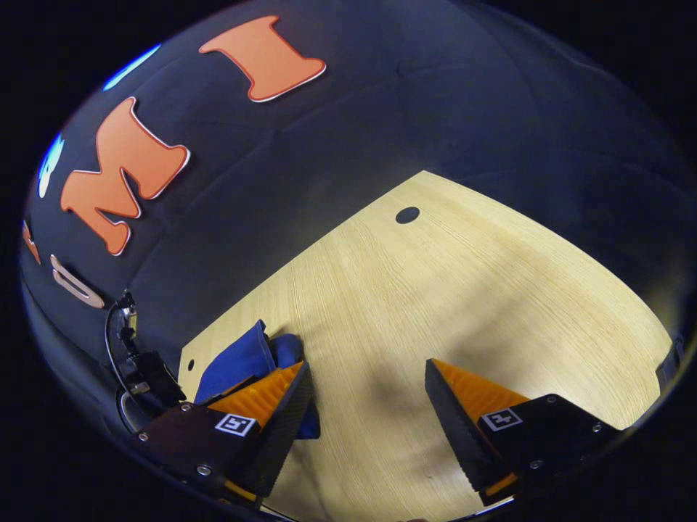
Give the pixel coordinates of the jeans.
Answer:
(243, 359)

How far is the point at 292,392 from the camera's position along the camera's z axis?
105mm

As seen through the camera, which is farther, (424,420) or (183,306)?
(183,306)

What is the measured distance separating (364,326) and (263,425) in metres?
0.282

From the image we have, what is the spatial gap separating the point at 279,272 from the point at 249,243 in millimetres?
127

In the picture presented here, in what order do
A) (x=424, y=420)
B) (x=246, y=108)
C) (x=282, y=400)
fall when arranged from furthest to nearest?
(x=246, y=108) → (x=424, y=420) → (x=282, y=400)

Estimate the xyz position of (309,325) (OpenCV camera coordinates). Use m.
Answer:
(-0.073, 0.136, 0.412)

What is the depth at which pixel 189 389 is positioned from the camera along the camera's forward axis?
51.0 cm

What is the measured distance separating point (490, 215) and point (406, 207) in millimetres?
187

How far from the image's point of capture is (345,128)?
415 millimetres

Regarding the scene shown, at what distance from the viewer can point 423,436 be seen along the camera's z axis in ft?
0.604

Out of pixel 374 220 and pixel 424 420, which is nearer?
pixel 424 420

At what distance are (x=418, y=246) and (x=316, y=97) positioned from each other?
386 millimetres

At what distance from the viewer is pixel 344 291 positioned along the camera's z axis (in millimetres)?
420

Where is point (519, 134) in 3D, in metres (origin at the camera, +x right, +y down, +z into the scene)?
(0.443, -0.388, 0.399)

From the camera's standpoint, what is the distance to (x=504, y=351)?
0.207 metres

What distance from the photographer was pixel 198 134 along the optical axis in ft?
1.002

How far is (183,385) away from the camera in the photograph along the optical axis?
0.551 meters
